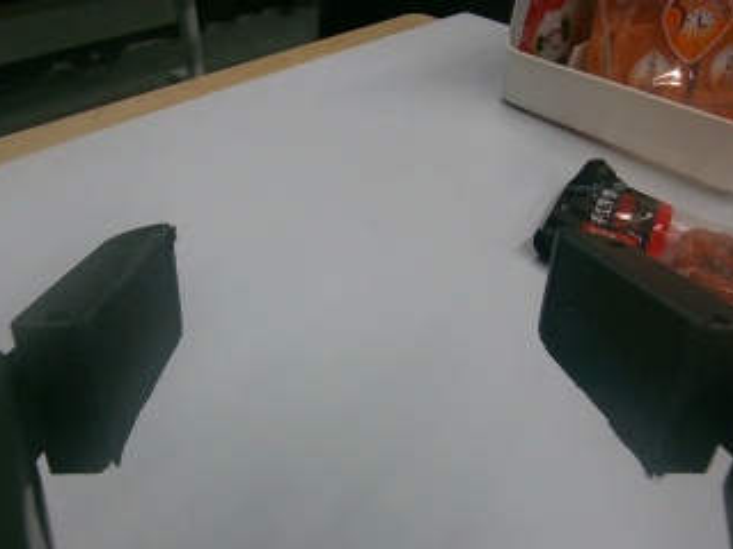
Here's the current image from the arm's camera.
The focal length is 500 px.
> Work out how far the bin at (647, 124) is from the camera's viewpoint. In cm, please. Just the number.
38.3
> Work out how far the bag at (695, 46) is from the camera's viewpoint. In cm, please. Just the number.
39.0
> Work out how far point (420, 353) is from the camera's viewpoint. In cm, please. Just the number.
25.2
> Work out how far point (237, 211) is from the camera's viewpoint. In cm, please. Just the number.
31.9
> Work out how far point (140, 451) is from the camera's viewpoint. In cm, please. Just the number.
20.0
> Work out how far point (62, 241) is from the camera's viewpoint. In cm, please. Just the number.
28.3
